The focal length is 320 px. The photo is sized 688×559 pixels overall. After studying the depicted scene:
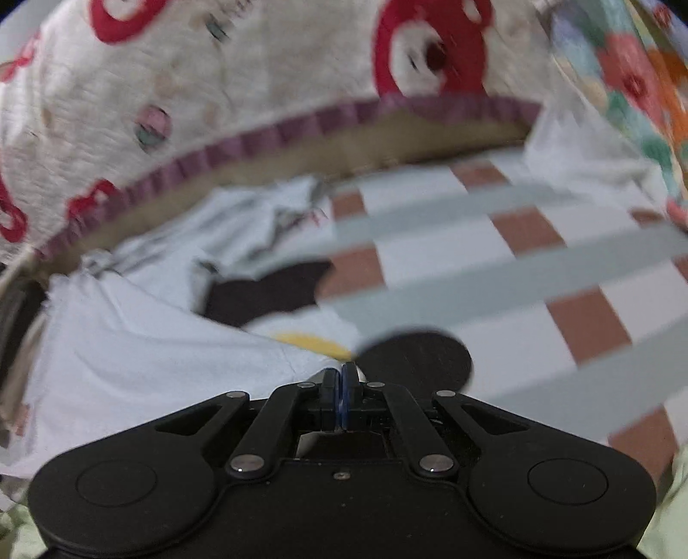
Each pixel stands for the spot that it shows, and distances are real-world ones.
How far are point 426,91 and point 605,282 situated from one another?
12.05 inches

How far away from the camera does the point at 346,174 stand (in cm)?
47.0

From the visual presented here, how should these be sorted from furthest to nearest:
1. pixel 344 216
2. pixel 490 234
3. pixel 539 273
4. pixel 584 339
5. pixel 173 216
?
pixel 173 216, pixel 344 216, pixel 490 234, pixel 539 273, pixel 584 339

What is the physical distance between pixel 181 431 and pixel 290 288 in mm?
261

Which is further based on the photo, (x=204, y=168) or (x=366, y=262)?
(x=204, y=168)

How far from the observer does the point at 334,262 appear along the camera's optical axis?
33.5cm

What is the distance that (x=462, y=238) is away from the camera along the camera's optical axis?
1.023ft

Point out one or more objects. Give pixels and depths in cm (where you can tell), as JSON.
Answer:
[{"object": "checked blanket", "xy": [494, 267], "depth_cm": 27.5}, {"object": "garment", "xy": [150, 344]}]

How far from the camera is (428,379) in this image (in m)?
0.22

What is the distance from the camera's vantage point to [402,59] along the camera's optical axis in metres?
0.31

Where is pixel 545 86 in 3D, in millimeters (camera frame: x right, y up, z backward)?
(315, 322, -332)

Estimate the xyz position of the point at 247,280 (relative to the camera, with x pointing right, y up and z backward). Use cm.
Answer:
(-10.5, 1.9, -35.5)

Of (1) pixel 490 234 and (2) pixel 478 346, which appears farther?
(1) pixel 490 234

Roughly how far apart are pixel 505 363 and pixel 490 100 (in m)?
0.39

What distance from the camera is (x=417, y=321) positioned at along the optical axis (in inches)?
10.21

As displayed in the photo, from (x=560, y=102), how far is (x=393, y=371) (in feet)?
1.53

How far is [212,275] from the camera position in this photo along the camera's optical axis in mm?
379

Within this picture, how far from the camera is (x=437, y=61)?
1.025ft
